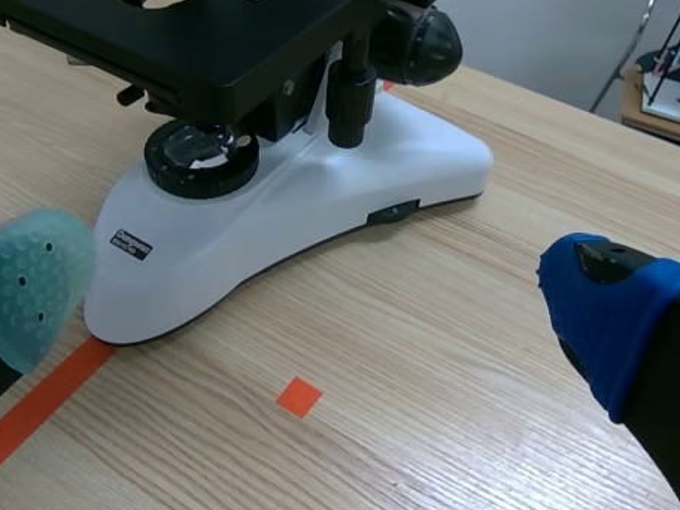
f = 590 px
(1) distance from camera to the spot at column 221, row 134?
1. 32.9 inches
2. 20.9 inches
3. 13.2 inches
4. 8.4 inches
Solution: 3.
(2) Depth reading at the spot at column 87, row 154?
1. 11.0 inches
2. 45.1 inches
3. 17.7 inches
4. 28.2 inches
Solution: 3.
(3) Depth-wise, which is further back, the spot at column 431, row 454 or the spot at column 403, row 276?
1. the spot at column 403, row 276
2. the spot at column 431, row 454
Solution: 1.
